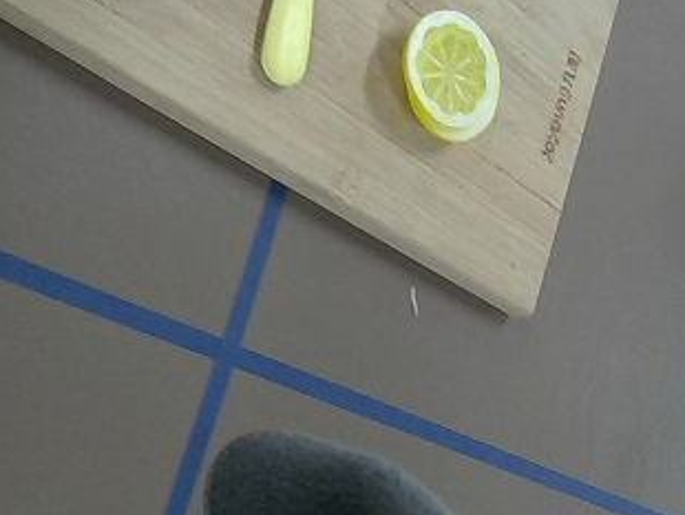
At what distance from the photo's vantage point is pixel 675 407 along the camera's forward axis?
65.8 cm

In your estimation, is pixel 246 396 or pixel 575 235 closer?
pixel 246 396

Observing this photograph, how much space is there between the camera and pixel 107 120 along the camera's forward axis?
0.424 metres

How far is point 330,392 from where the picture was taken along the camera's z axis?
1.598 feet

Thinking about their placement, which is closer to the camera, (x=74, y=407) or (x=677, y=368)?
(x=74, y=407)

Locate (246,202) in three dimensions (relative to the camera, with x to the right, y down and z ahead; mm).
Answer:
(-43, -25, 464)

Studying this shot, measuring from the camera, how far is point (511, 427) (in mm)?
562

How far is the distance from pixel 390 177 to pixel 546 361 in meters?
0.162

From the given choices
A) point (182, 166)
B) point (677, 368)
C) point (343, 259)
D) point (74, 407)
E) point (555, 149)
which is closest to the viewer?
point (74, 407)

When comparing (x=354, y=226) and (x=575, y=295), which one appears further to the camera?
(x=575, y=295)

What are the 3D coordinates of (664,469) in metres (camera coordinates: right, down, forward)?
(0.206, 0.136, 0.647)

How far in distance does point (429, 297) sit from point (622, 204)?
0.173 metres

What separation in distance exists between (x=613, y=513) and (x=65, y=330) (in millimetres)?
363

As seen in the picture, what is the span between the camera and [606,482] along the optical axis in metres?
0.612

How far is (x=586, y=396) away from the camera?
60.3cm

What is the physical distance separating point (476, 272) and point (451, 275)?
1.3cm

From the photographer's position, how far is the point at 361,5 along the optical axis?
0.487 metres

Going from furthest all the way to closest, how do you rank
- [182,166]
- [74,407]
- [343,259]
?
[343,259] → [182,166] → [74,407]

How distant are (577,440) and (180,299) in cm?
27.4

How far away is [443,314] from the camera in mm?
534

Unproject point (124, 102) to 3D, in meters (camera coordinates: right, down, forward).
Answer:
(-0.089, -0.063, 0.430)

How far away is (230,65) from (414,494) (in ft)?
1.002

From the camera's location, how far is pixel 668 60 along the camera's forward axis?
66.8cm
